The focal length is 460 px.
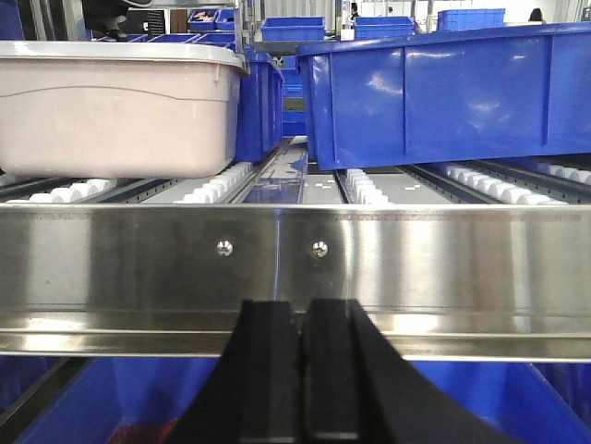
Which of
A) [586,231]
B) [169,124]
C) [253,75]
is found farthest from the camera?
[253,75]

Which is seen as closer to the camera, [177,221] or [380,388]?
[380,388]

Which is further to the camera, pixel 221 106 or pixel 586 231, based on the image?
pixel 221 106

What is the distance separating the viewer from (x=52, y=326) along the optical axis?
0.925 ft

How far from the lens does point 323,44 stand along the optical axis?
0.577 meters

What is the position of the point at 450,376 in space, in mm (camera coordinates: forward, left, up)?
(855, -289, -316)

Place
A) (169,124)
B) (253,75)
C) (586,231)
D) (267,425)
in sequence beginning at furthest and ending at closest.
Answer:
1. (253,75)
2. (169,124)
3. (586,231)
4. (267,425)

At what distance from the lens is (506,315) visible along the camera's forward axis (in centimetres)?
26.9

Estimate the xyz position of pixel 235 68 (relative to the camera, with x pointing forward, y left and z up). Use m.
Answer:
(0.553, 0.071, 0.166)

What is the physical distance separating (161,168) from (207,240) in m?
0.309

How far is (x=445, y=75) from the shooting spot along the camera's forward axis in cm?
61.5

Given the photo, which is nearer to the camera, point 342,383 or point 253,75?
point 342,383

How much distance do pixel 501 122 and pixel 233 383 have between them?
64.1 centimetres

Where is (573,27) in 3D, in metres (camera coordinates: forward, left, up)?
(0.575, -0.350, 0.225)

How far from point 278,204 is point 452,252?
10.5 cm

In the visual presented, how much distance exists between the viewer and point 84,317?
0.280m

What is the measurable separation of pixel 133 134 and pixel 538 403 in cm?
74.4

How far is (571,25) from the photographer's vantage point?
0.564 meters

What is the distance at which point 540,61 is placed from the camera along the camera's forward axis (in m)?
0.605

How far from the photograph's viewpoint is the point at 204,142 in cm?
54.8

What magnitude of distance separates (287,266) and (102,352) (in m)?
0.127

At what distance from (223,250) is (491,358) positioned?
0.570 ft

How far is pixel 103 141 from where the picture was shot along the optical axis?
53.9 centimetres
